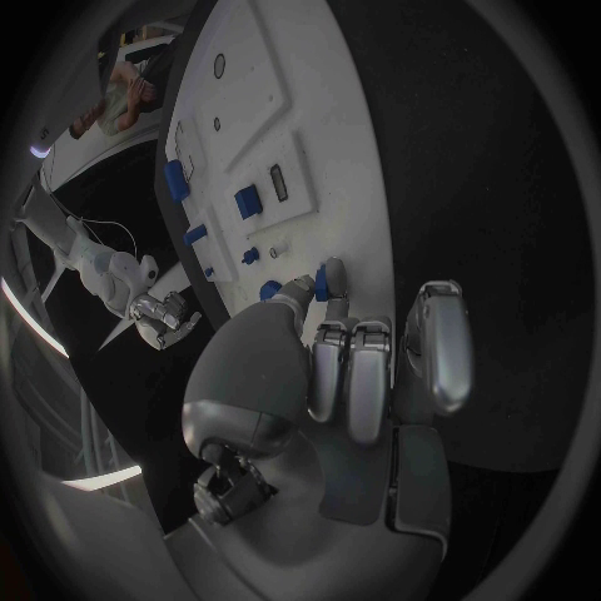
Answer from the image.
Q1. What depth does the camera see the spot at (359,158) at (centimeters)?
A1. 8.1 cm

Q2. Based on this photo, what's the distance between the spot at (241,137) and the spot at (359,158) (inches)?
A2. 4.0 in

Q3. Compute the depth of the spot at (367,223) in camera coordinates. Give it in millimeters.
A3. 98 mm

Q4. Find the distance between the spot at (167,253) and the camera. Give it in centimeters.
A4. 134.0 cm

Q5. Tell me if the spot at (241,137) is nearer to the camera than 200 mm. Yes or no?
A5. yes

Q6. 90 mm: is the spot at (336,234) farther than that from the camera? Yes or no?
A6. yes

